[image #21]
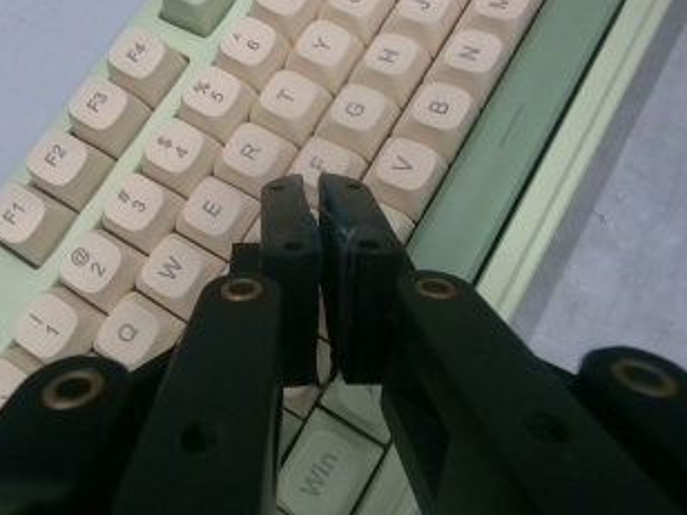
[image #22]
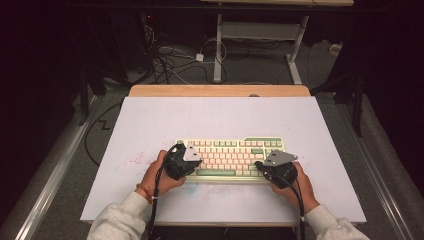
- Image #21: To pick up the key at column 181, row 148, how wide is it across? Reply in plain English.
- Best guess: 0.016 metres.
